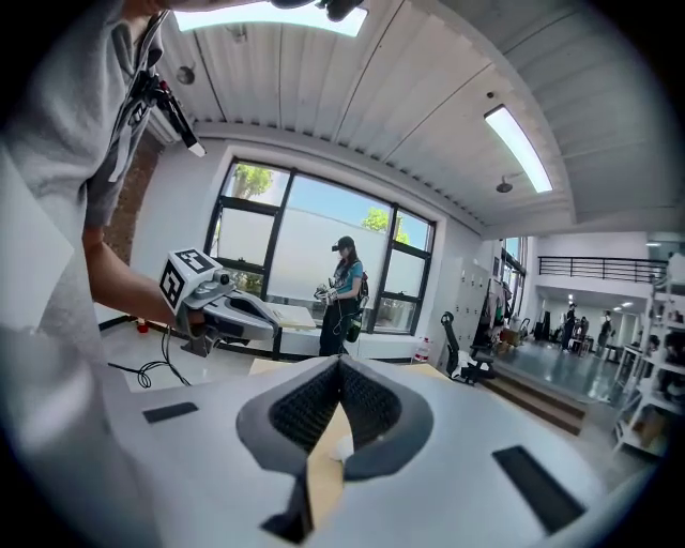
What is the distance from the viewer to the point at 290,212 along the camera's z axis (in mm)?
2140

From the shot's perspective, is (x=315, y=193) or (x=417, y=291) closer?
(x=315, y=193)

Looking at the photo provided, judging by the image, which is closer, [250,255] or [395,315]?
[250,255]

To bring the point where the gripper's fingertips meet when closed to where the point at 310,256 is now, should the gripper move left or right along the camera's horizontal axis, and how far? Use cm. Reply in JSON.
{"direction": "left", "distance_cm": 41.8}

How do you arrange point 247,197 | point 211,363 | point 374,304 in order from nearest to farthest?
1. point 211,363
2. point 247,197
3. point 374,304

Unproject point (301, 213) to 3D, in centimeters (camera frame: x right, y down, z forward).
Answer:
(-56.4, -92.1, 218.1)

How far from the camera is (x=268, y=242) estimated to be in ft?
6.913

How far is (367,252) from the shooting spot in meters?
2.494

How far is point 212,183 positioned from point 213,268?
2.250 meters

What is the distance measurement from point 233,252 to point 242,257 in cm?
15.1

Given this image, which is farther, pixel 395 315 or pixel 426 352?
pixel 395 315

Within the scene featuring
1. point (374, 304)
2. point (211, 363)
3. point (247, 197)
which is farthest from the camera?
point (374, 304)

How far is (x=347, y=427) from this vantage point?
38.2cm

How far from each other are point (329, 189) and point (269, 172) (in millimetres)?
926

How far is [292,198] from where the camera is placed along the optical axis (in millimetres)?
2131

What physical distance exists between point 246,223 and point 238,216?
0.532 ft

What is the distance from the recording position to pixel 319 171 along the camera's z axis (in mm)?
2047

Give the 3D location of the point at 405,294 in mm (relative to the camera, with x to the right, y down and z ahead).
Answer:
(1126, 296, 2714)

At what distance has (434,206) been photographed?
7.725 feet

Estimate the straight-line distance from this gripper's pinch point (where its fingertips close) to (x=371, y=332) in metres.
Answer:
2.630

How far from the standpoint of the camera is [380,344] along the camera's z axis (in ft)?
7.469

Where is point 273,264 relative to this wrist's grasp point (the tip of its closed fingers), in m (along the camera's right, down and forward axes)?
(-0.921, -0.234, 2.023)

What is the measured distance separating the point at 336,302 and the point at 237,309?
1.455m

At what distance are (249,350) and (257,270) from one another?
3.614 ft

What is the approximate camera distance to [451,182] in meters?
1.920

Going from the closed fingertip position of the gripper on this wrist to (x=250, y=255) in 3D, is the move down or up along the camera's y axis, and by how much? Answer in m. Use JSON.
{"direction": "up", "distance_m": 0.372}

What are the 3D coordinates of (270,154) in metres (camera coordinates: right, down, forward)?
(-0.934, -1.636, 1.736)
